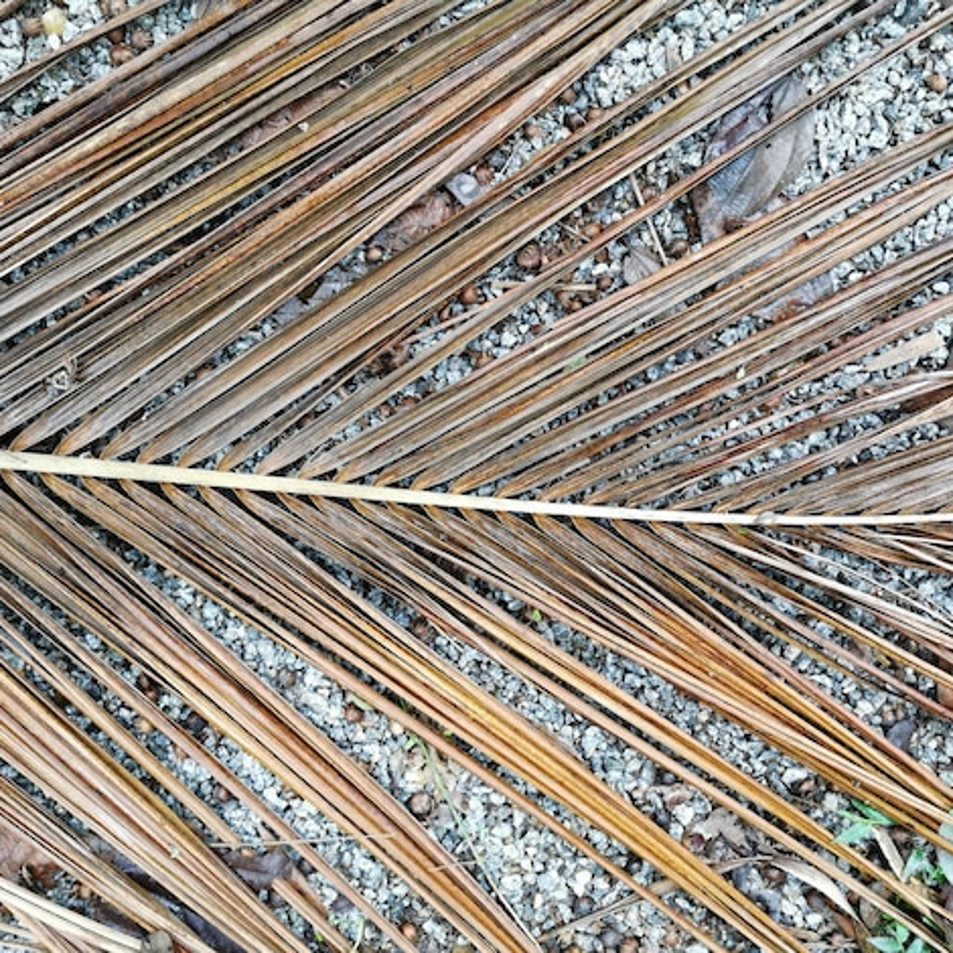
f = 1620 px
Would a ruler show the dried leaflet @ (755, 163) as wider than 3.4 inches? Write 1 for yes and 0 for no. Answer: 0
Depth reading at the dried leaflet @ (755, 163)? Tell me briefly. Answer: Close to 45.1 inches.
How long is the dried leaflet @ (755, 163) from one end to the other? Tell me briefly. Answer: Roughly 5.1 inches.
